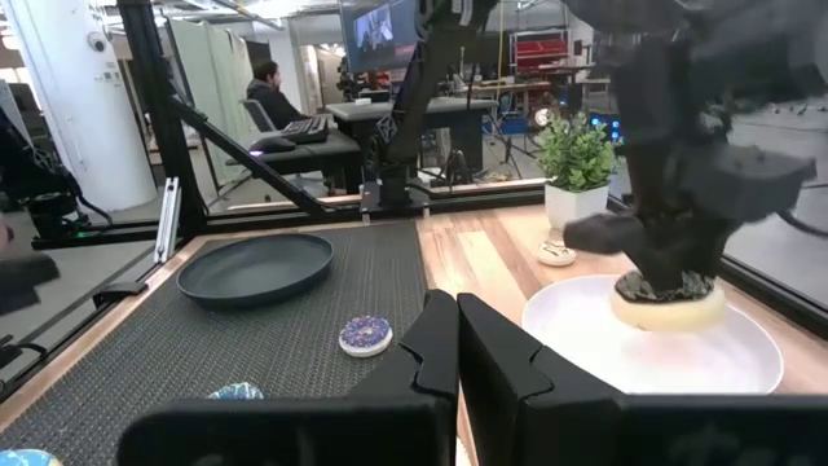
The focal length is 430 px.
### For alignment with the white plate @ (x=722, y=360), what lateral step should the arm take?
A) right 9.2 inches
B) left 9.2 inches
A)

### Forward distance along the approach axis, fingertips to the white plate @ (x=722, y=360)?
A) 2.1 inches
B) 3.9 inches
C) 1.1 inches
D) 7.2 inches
D)

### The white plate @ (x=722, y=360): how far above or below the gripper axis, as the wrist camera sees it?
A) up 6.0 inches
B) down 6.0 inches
B)

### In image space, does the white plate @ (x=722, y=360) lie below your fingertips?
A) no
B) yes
B)

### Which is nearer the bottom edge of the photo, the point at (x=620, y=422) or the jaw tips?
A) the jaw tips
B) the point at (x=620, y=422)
B)

